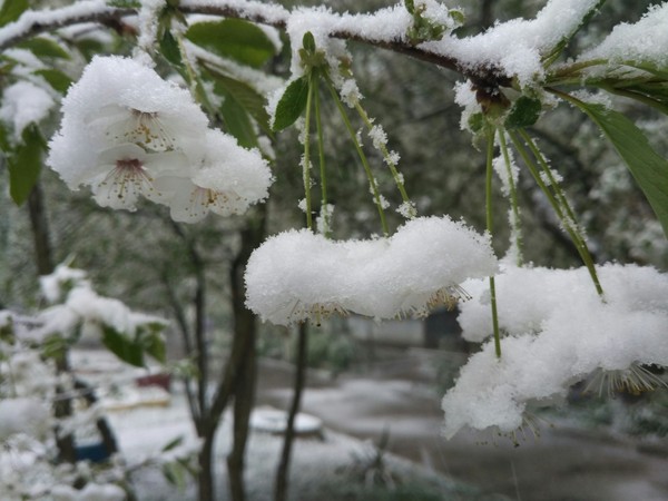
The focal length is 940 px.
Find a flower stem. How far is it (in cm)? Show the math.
Position in the image: (491, 229)
Edges: (489, 125), (498, 356)
Apparent size = √((498 - 489)² + (356 - 125)²) = 231 px
Physical size ≈ 5.2 cm
Depth = focal length × physical size / apparent size = 940 × 5.2 / 231 = 21.2 cm
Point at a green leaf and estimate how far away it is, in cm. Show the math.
Position in the image: (234, 40)
Edges: (188, 29), (275, 51)
Apparent size = √((275 - 188)² + (51 - 29)²) = 90 px
Physical size ≈ 2.7 cm
Depth = focal length × physical size / apparent size = 940 × 2.7 / 90 = 28.2 cm
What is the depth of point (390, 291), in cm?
19.5
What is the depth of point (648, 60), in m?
0.184
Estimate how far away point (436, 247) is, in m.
0.197
